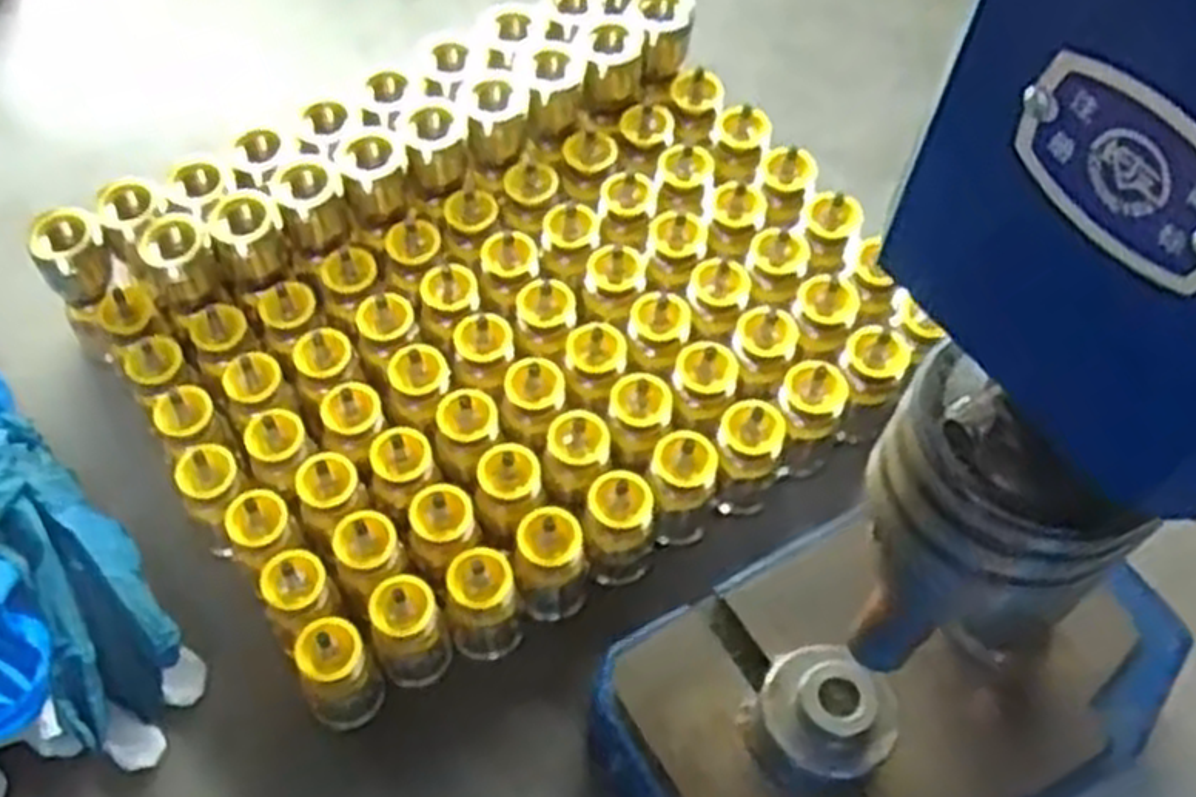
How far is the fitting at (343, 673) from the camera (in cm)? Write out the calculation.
Endpoints: (312, 620), (362, 726)
Physical size ≈ 4.6 cm
Size in pixels = √((362 - 312)² + (726 - 620)²) = 117 px
Focal length ≈ 1150 px
Distance = focal length × physical size / size in pixels = 1150 × 4.6 / 117 = 45.2 cm
